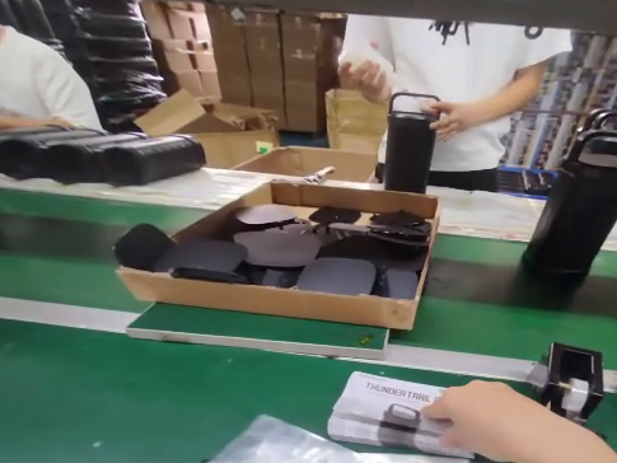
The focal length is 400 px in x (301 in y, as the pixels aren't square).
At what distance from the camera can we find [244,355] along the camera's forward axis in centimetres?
44.3

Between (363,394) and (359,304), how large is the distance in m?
0.125

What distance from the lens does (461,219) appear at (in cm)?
80.6

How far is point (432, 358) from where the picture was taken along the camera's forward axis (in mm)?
411

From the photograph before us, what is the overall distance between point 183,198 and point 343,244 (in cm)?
55.9

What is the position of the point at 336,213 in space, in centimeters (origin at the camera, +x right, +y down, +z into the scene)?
(5.8, -4.4, 82.3)

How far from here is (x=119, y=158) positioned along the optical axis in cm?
102.9

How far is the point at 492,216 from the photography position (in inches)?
32.40

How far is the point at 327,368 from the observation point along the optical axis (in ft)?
1.344

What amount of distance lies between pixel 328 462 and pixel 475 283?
19.14 inches

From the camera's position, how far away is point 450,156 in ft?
3.188

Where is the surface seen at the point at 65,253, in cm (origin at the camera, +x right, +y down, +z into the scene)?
(-67.2, 10.5, 134.1)

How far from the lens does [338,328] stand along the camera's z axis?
1.411 ft

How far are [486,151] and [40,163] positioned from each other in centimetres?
100.3

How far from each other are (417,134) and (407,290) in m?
0.512

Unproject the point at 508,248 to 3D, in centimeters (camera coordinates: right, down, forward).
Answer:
(38.5, 3.6, 72.4)

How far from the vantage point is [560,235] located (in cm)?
54.4
